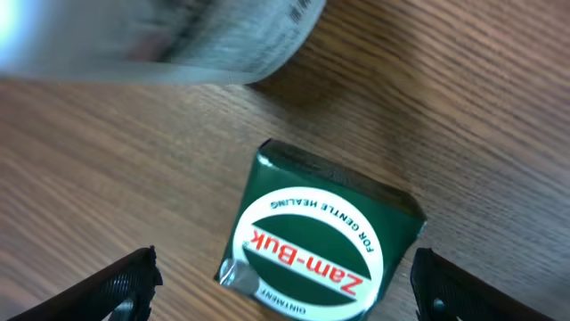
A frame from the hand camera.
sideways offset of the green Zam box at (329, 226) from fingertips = 1.6 cm to the right
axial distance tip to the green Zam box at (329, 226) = 1.0 cm
